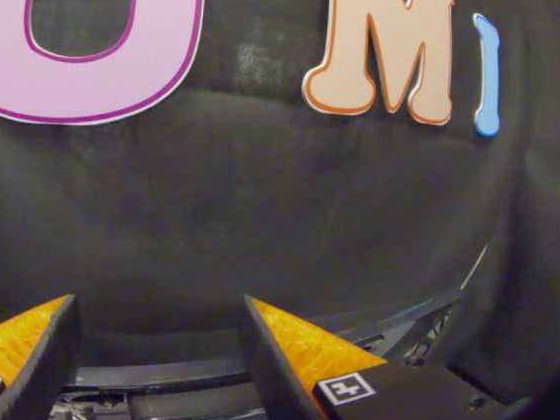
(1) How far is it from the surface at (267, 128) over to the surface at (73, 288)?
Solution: around 0.317 m
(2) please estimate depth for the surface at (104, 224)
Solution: around 0.315 m
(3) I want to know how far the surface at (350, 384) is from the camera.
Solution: around 0.083 m
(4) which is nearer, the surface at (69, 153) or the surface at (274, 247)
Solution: the surface at (69, 153)
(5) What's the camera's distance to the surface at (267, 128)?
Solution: around 0.332 m
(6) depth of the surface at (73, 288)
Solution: around 0.334 m
